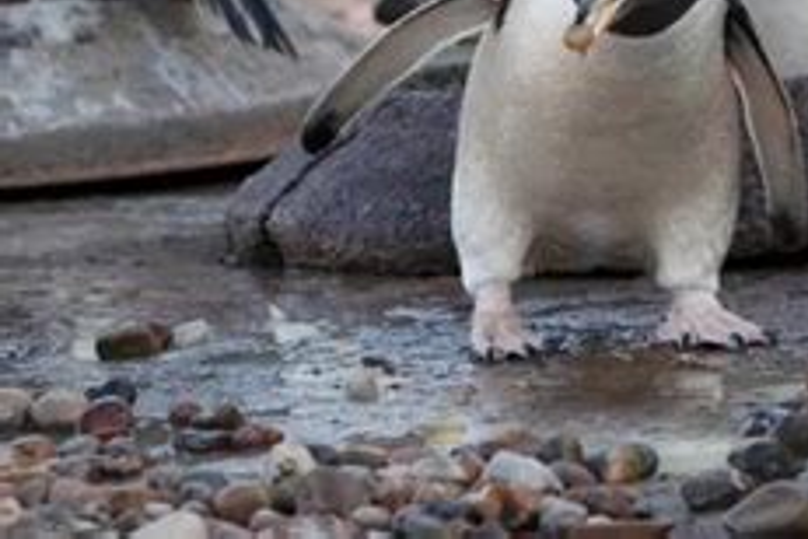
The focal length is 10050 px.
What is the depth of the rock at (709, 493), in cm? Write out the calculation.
Edge pixels: (679, 489), (746, 489)
Actual size ≈ 7.5 cm
Size in pixels = 746 - 679 = 67 px
Distance = focal length · actual size / size in pixels = 10050 · 7.5 / 67 = 1125.0 cm
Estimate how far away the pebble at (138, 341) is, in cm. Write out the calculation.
Edge pixels: (93, 348), (173, 334)
Actual size ≈ 10.8 cm
Size in pixels = √((173 - 93)² + (348 - 334)²) = 81 px
Distance = focal length · actual size / size in pixels = 10050 · 10.8 / 81 = 1340.0 cm
